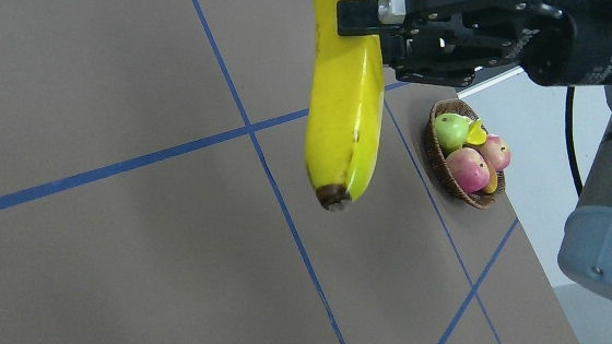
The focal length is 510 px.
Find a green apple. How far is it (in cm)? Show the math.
Pixel: (450, 125)
Edges: (448, 112), (457, 149)
Apparent size = √((457 − 448)² + (149 − 112)²) = 38 px
True size ≈ 7.6 cm
Distance from the camera = focal length × true size ÷ apparent size = 510 × 7.6 ÷ 38 = 102.0 cm
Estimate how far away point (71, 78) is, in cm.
48.8
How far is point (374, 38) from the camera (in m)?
0.318
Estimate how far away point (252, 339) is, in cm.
51.8
